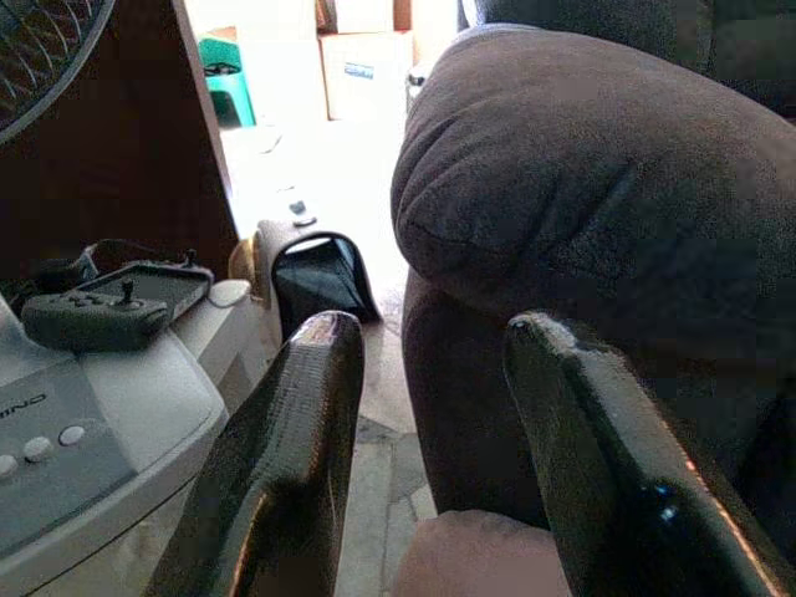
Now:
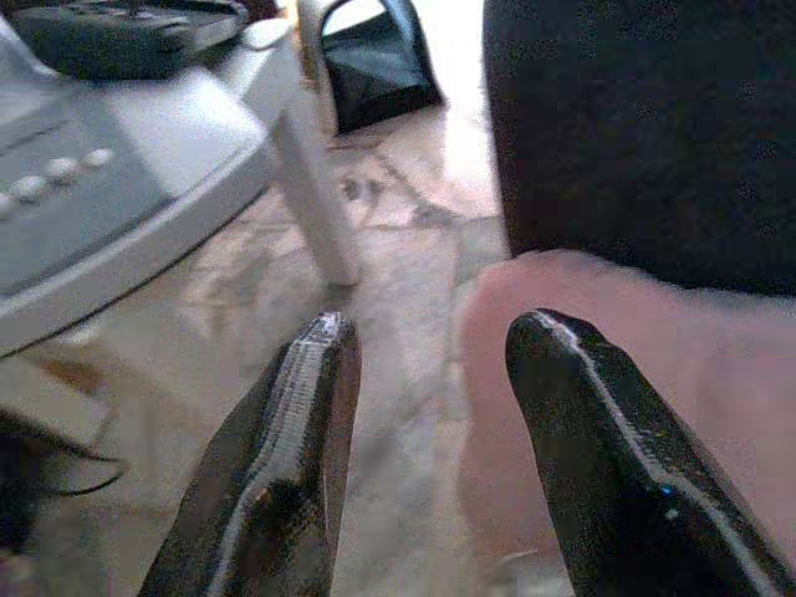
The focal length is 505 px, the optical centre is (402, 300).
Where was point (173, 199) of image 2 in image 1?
[136, 473]
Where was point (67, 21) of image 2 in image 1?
[66, 312]
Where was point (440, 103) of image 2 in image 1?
[378, 321]
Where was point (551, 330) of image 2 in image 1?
on the gripper
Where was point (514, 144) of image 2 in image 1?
[432, 424]
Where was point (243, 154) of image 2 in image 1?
[204, 427]
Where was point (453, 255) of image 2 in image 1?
[387, 472]
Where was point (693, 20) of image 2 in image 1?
hidden
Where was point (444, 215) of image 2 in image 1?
[379, 431]
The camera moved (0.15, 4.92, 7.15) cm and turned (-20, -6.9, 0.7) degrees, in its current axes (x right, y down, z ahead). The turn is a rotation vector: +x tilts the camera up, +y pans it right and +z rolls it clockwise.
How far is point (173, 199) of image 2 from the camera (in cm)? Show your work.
Match in image 1: (136, 473)
Lens distortion: small
Corrected for the turn = (136, 473) rotated by (20, 6.9, -0.7) degrees = (222, 289)
Shift in y = 289 - 199 = 90 px
Pixels from centre = 289 - 300 = -11 px
Depth = (focal length * move down - pixels from centre * move ahead) / shift = (505 * 4.92 - (-11) * 7.15) / 90 = (2484.6 - (-78.65)) / 90 = 2563.25 / 90 = 28.5 cm
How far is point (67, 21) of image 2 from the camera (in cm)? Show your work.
Match in image 1: (66, 312)
Lens distortion: small
Corrected for the turn = (66, 312) rotated by (20, 6.9, -0.7) degrees = (133, 139)
Shift in y = 139 - 21 = 118 px
Pixels from centre = 139 - 300 = -161 px
Depth = (focal length * move down - pixels from centre * move ahead) / shift = (505 * 4.92 - (-161) * 7.15) / 118 = (2484.6 - (-1151.15)) / 118 = 3635.75 / 118 = 30.8 cm
